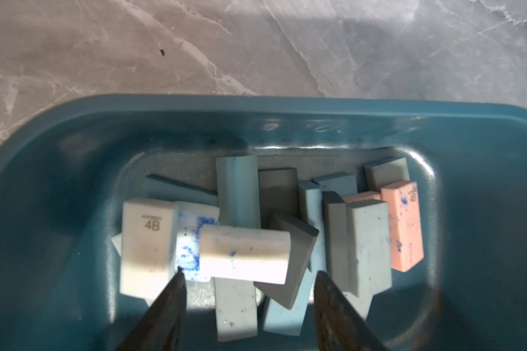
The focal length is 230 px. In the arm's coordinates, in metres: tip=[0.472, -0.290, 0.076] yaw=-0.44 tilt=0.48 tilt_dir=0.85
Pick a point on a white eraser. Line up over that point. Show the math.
White eraser: pixel (244, 254)
Where the gripper would land: (247, 264)
Error right in the picture: about -0.001 m
Error up in the picture: about 0.005 m
Picture right, in the arm's axes = (cos(yaw), sin(yaw)) = (cos(-0.44), sin(-0.44)) = (0.905, -0.426)
Picture up, in the arm's axes = (-sin(yaw), cos(yaw)) = (0.426, 0.905)
Move = error right * picture right + error up * picture up = -0.001 * (0.905, -0.426) + 0.005 * (0.426, 0.905) = (0.001, 0.005) m
Target = tip + move = (0.472, -0.290) + (0.001, 0.005) = (0.473, -0.285) m
Distance to move = sqrt(0.001^2 + 0.005^2) = 0.005 m
Lined up before moving (within 0.02 m)? 0.005 < 0.02, so yes
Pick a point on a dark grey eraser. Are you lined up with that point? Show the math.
Dark grey eraser: pixel (304, 233)
Where the gripper would land: (247, 264)
Error right in the picture: about 0.030 m
Error up in the picture: about 0.012 m
Picture right, in the arm's axes = (cos(yaw), sin(yaw)) = (cos(-0.44), sin(-0.44)) = (0.905, -0.426)
Picture up, in the arm's axes = (-sin(yaw), cos(yaw)) = (0.426, 0.905)
Move = error right * picture right + error up * picture up = 0.030 * (0.905, -0.426) + 0.012 * (0.426, 0.905) = (0.032, -0.002) m
Target = tip + move = (0.472, -0.290) + (0.032, -0.002) = (0.504, -0.292) m
Distance to move = sqrt(0.032^2 + (-0.002)^2) = 0.032 m
Lined up (within 0.02 m)? 0.032 >= 0.02, so no
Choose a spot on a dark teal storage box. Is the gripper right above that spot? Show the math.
Dark teal storage box: pixel (492, 299)
Where the gripper would land: (247, 264)
Error right in the picture: about 0.142 m
Error up in the picture: about -0.029 m
Picture right, in the arm's axes = (cos(yaw), sin(yaw)) = (cos(-0.44), sin(-0.44)) = (0.905, -0.426)
Picture up, in the arm's axes = (-sin(yaw), cos(yaw)) = (0.426, 0.905)
Move = error right * picture right + error up * picture up = 0.142 * (0.905, -0.426) + (-0.029) * (0.426, 0.905) = (0.116, -0.087) m
Target = tip + move = (0.472, -0.290) + (0.116, -0.087) = (0.588, -0.377) m
Distance to move = sqrt(0.116^2 + (-0.087)^2) = 0.145 m
Lined up (within 0.02 m)? 0.145 >= 0.02, so no
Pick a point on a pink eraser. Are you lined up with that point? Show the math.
Pink eraser: pixel (400, 192)
Where the gripper would land: (247, 264)
Error right in the picture: about 0.087 m
Error up in the picture: about 0.030 m
Picture right, in the arm's axes = (cos(yaw), sin(yaw)) = (cos(-0.44), sin(-0.44)) = (0.905, -0.426)
Picture up, in the arm's axes = (-sin(yaw), cos(yaw)) = (0.426, 0.905)
Move = error right * picture right + error up * picture up = 0.087 * (0.905, -0.426) + 0.030 * (0.426, 0.905) = (0.092, -0.010) m
Target = tip + move = (0.472, -0.290) + (0.092, -0.010) = (0.564, -0.300) m
Distance to move = sqrt(0.092^2 + (-0.010)^2) = 0.093 m
Lined up (within 0.02 m)? 0.093 >= 0.02, so no
